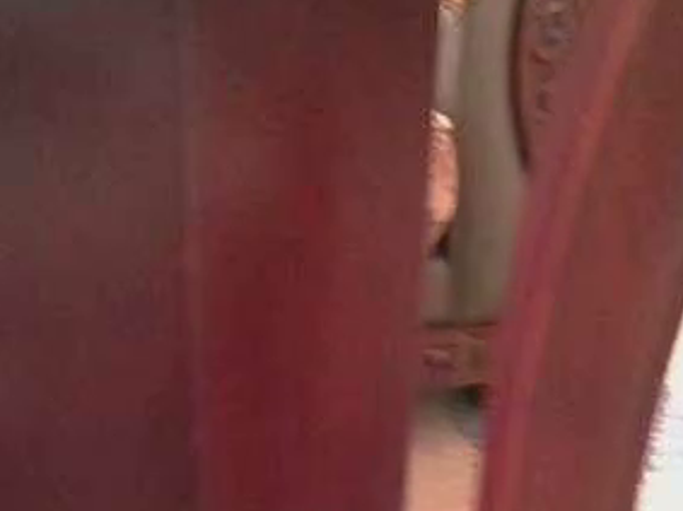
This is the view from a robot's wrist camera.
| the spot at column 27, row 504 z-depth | 0.743 m |
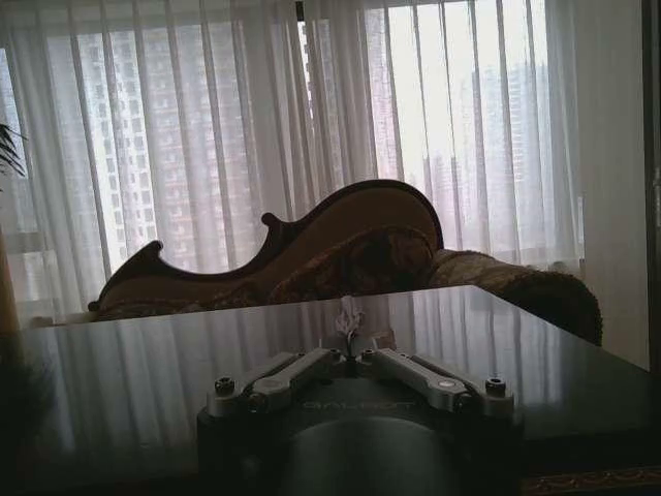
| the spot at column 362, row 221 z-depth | 1.869 m |
